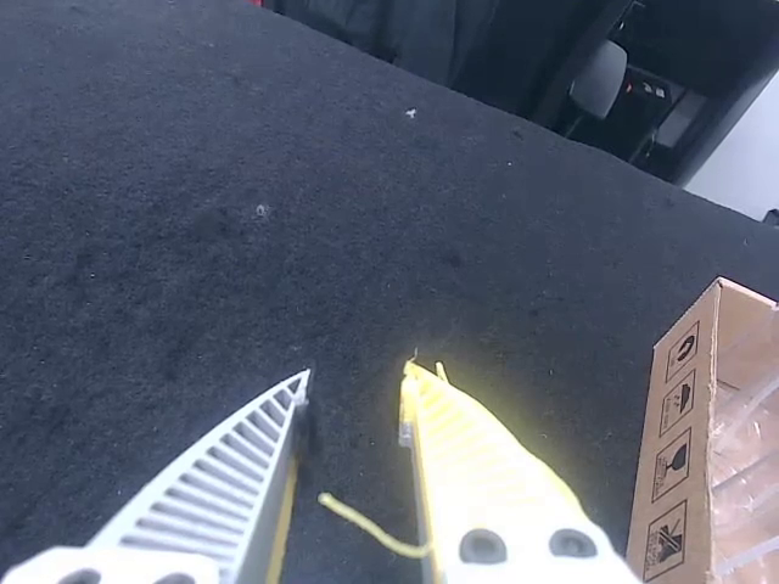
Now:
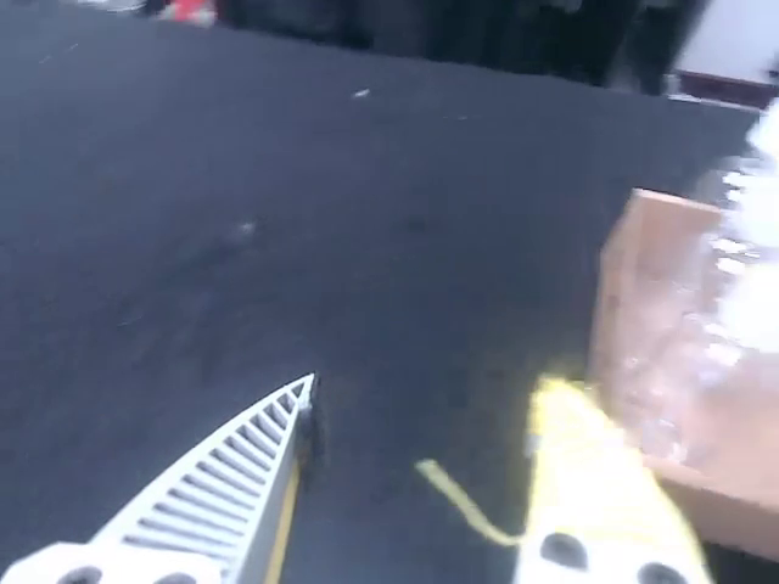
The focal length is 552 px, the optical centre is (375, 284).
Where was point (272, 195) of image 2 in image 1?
[292, 184]
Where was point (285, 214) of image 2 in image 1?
[303, 208]
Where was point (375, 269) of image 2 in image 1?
[393, 292]
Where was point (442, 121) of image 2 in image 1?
[488, 161]
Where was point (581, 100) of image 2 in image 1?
[631, 181]
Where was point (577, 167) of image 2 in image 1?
[622, 245]
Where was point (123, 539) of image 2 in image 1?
on the gripper
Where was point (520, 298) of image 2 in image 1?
[550, 366]
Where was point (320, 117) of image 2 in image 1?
[361, 122]
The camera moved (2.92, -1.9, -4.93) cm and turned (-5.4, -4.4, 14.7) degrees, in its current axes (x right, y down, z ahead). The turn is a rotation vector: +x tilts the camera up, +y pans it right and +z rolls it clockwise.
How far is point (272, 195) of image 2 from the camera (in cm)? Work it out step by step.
In image 1: (292, 184)
Lens distortion: small
With the camera's turn undone = (292, 184) rotated by (5.4, 4.4, -14.7) degrees = (304, 150)
Shift in y = 150 - 195 = -45 px
Pixels from centre = 150 - 284 = -134 px
Depth = (focal length × move down - pixels from centre × move ahead) / shift = (552 × (-1.9) - (-134) × (-4.93)) / (-45) = (-1048.8 - 660.62) / (-45) = -1709.42 / (-45) = 38.0 cm
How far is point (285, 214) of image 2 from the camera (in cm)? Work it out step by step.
In image 1: (303, 208)
Lens distortion: small
With the camera's turn undone = (303, 208) rotated by (5.4, 4.4, -14.7) degrees = (321, 171)
Shift in y = 171 - 214 = -43 px
Pixels from centre = 171 - 284 = -113 px
Depth = (focal length × move down - pixels from centre × move ahead) / shift = (552 × (-1.9) - (-113) × (-4.93)) / (-43) = (-1048.8 - 557.09) / (-43) = -1605.89 / (-43) = 37.3 cm
